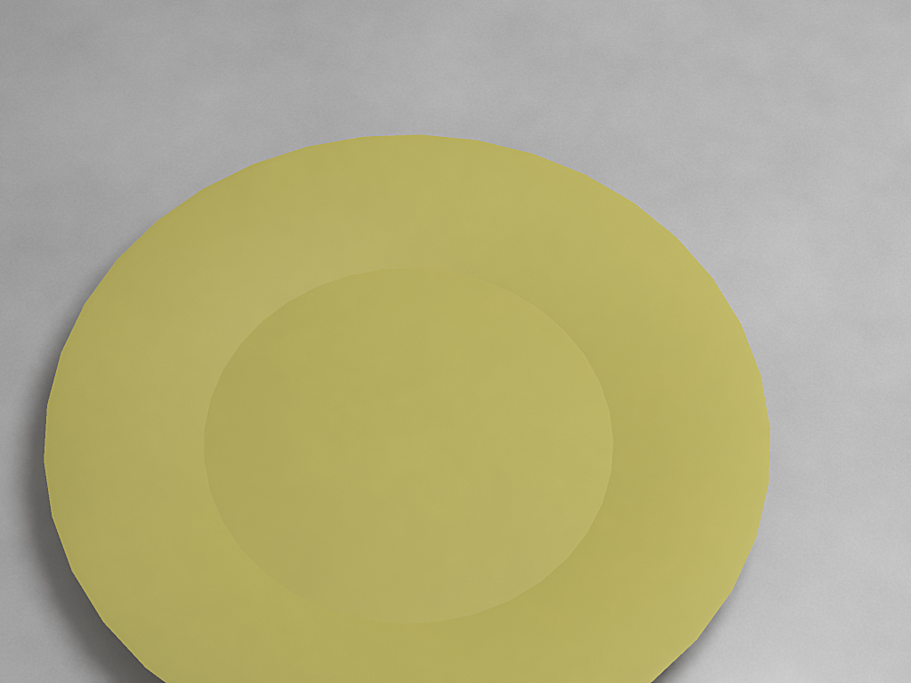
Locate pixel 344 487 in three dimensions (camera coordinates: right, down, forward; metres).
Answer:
(-0.037, 0.049, 0.634)

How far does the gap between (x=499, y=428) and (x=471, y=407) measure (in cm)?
1.2

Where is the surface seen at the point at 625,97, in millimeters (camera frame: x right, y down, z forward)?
(66, -94, 734)

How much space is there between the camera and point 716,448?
24.98 inches

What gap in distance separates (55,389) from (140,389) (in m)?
0.028

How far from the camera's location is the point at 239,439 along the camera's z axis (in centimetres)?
64.3

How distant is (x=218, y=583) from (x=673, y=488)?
0.500ft

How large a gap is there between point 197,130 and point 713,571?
262 mm

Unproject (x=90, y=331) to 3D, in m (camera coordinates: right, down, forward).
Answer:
(-0.125, -0.004, 0.651)

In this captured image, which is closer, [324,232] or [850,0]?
[324,232]

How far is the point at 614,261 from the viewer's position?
2.219 feet

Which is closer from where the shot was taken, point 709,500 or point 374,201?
point 709,500

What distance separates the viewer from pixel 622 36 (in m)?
0.751

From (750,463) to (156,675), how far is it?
0.672 ft

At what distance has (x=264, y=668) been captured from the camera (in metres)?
0.589

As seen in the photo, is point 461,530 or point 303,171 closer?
point 461,530

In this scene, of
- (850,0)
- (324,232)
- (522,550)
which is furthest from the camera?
(850,0)

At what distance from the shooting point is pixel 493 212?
27.10 inches

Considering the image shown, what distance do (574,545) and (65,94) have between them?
270mm

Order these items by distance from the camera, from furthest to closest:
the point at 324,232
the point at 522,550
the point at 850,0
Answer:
1. the point at 850,0
2. the point at 324,232
3. the point at 522,550

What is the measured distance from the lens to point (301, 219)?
26.95 inches

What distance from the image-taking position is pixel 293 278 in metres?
0.677

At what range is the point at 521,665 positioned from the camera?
59.3 centimetres
